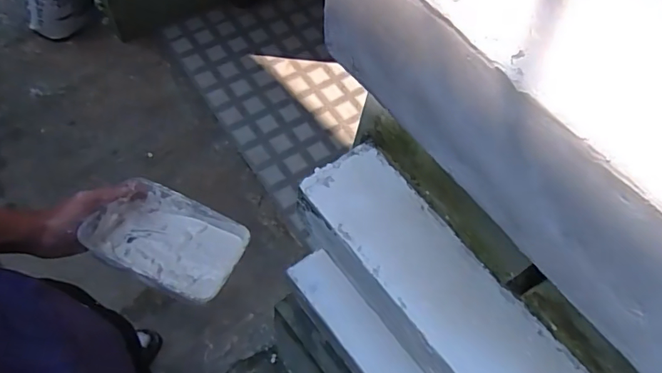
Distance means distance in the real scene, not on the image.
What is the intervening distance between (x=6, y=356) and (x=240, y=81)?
159.8 centimetres

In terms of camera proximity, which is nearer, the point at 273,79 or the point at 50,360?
the point at 50,360

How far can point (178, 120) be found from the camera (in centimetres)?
177.4

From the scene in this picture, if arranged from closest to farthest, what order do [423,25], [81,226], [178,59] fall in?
1. [423,25]
2. [81,226]
3. [178,59]

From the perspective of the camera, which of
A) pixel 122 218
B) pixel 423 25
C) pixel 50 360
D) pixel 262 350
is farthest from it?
pixel 262 350

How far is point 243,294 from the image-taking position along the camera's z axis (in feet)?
5.045

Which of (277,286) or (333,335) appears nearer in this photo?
(333,335)

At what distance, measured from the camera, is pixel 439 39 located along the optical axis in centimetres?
19.8

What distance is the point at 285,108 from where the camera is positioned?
6.131 ft

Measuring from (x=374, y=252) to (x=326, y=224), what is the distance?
0.175 ft

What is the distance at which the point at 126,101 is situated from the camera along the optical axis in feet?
5.776

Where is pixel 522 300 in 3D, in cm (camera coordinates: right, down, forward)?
(17.1, 10.2, 43.1)

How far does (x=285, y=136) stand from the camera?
70.91 inches

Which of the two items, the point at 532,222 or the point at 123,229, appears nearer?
the point at 532,222

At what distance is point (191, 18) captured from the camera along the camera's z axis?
6.128ft

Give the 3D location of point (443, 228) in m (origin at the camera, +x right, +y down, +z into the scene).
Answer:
(0.108, 0.040, 0.459)

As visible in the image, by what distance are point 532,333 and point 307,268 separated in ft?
1.204

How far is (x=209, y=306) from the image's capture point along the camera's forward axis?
1.507 meters

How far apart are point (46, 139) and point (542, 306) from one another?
1.700m

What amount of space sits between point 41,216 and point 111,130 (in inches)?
50.55

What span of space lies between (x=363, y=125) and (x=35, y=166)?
153.9 centimetres

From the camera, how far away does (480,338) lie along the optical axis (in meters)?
0.418

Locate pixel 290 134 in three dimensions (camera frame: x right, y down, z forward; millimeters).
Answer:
(-154, -194, 1809)
